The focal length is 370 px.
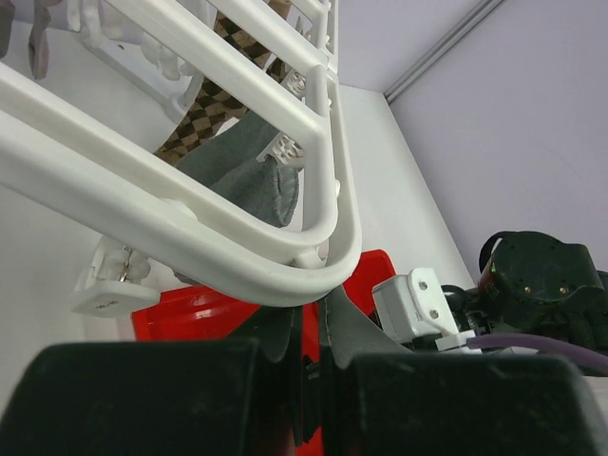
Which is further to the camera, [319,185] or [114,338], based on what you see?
[114,338]

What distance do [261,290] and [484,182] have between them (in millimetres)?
942

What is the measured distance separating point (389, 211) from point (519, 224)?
1.005 feet

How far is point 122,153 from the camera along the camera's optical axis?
8.2 cm

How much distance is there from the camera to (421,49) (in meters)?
0.955

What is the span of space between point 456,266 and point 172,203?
0.928 metres

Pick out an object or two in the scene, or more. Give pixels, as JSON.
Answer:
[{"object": "grey sock", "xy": [247, 171]}, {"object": "brown checked sock", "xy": [204, 104]}, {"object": "small dangling clip", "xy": [109, 290]}, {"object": "hanger", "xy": [332, 161]}]

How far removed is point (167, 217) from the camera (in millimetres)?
81

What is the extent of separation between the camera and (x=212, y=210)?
0.302ft

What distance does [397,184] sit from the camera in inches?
36.32

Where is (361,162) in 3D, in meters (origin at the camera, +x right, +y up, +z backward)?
(0.124, 0.154, -0.873)

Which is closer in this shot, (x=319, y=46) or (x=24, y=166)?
(x=24, y=166)

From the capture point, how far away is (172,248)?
0.083 m

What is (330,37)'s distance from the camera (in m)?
0.259

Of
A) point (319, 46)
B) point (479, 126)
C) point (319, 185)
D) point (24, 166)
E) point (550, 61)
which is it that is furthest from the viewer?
point (479, 126)

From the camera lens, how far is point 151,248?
0.274ft

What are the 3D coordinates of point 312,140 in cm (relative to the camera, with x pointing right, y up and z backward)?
(0.1, 3.8, -15.9)

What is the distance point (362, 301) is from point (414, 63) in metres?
0.688
